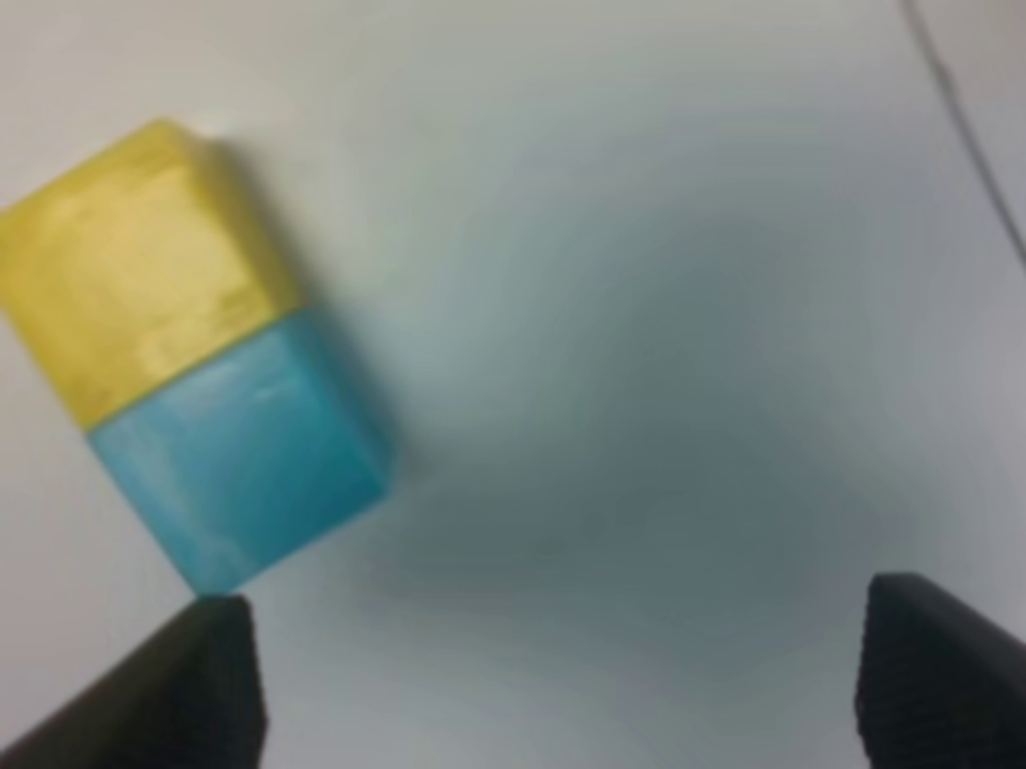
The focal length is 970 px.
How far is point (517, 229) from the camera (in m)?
0.216
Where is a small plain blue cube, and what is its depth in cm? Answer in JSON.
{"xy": [247, 457], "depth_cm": 18.1}
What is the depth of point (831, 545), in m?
0.234
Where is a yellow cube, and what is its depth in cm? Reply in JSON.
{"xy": [140, 265], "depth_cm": 17.3}
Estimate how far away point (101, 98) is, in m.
0.201
